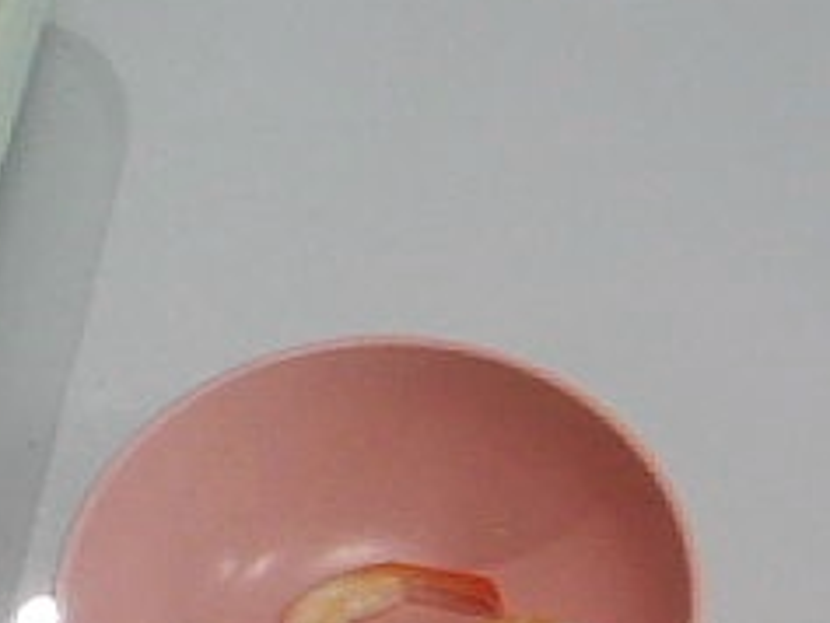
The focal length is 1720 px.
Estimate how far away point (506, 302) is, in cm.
48.5
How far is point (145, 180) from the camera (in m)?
0.508
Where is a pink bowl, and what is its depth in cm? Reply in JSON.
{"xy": [358, 449], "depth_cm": 40.6}
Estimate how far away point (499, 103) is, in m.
0.532
